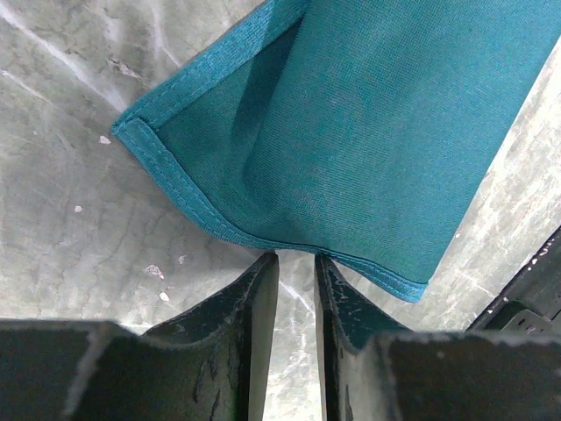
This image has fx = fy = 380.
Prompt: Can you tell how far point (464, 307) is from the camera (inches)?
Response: 9.1 in

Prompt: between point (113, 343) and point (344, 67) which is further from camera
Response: point (344, 67)

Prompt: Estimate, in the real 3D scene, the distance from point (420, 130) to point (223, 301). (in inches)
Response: 2.9 in

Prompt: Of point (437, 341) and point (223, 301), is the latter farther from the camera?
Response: yes

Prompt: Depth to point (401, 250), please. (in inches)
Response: 5.1 in

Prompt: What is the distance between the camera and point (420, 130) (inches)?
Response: 4.3 in

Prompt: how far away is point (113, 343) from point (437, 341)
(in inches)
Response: 1.2 in

